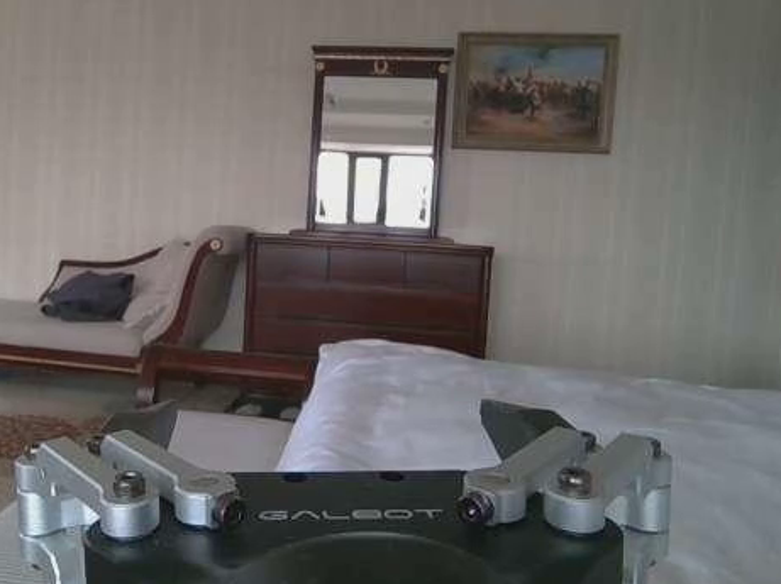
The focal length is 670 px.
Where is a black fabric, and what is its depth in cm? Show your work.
Position in the image: (90, 298)
Endpoints: (44, 296), (131, 296)
Apparent size = 131 − 44 = 87 px
Physical size ≈ 44.8 cm
Depth = focal length × physical size ÷ apparent size = 670 × 44.8 ÷ 87 = 345.0 cm
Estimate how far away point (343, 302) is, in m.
3.207
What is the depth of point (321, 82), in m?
3.609
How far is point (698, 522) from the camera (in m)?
0.761
